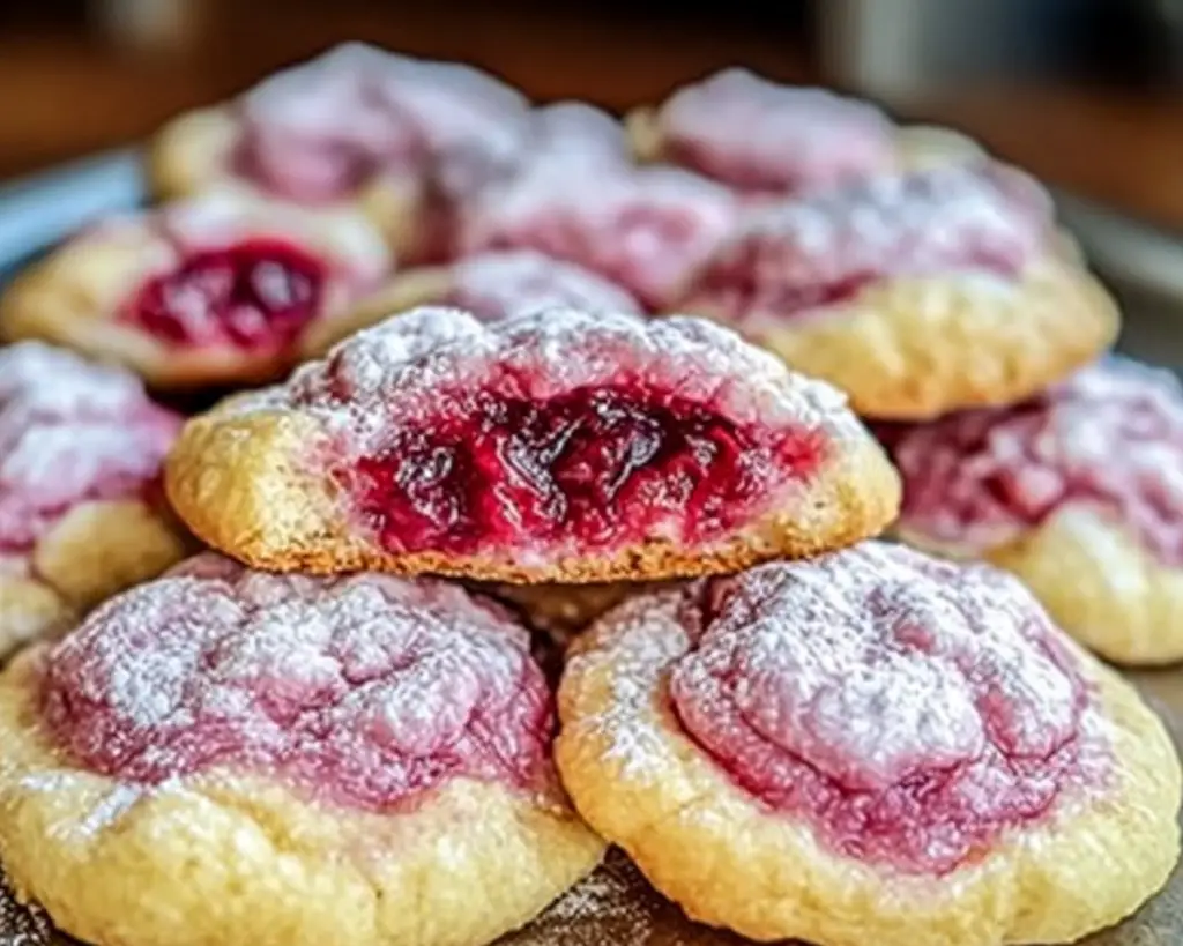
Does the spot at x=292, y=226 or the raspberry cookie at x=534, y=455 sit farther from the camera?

spot at x=292, y=226

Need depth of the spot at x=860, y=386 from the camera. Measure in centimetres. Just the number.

41.2

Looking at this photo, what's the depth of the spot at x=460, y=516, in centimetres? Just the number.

36.2

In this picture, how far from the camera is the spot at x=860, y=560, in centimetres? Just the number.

37.2

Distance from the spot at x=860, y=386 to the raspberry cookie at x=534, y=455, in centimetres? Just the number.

5.9

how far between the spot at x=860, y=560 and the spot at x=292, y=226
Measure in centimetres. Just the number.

12.5

